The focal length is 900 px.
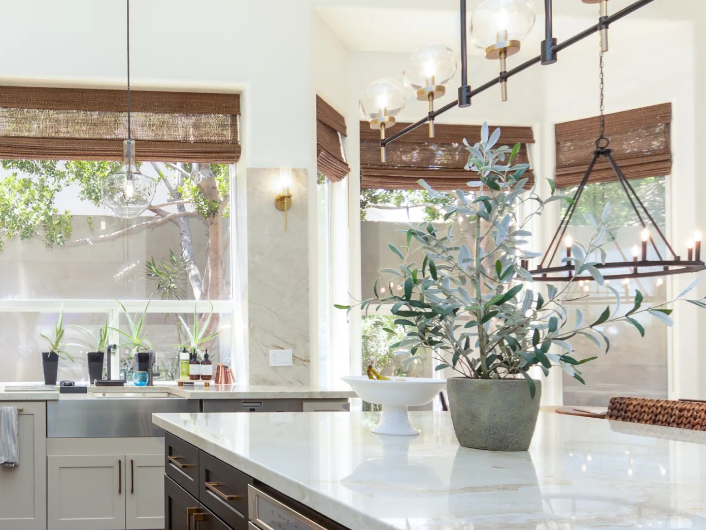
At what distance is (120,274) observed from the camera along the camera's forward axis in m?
5.83

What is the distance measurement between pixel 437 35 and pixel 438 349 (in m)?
4.71

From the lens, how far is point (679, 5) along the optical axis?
626cm

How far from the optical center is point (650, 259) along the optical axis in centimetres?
578

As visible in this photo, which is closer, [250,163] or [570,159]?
[250,163]

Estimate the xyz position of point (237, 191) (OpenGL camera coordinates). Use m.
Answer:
(-0.77, 0.49, -5.93)

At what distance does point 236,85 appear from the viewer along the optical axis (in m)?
5.65

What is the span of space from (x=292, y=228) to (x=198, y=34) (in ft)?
4.47

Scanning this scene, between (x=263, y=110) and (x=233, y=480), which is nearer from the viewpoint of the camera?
(x=233, y=480)

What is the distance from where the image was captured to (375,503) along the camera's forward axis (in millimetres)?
1395

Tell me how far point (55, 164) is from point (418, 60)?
3212mm

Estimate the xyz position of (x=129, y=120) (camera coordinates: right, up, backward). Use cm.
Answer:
(-141, 91, -558)

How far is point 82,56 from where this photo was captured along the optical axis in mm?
5448

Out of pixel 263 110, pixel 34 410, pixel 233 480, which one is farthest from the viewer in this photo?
pixel 263 110

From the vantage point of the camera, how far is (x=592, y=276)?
186cm

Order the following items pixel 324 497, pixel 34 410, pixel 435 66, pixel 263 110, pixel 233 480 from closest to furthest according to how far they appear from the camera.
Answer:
pixel 324 497 → pixel 233 480 → pixel 435 66 → pixel 34 410 → pixel 263 110

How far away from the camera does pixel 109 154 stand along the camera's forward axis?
564 centimetres

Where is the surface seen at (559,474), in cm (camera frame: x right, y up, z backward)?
(38, -38, -170)

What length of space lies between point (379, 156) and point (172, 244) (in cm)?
170

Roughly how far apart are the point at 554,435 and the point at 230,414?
1.24 meters

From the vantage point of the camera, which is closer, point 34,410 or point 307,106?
point 34,410

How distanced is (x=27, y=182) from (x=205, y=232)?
1.20 meters

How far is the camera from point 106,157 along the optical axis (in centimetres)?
564
